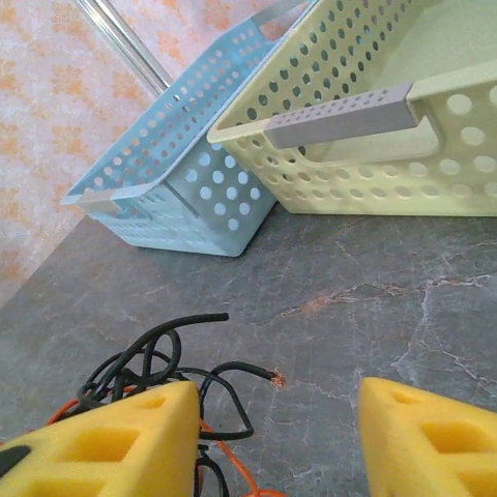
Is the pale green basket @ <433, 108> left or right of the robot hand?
right

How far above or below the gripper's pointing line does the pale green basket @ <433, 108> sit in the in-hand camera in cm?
up 5

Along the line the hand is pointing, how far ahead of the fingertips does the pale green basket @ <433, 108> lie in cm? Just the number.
8

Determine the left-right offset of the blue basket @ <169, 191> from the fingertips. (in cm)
left 6

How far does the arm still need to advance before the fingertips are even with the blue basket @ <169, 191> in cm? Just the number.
17

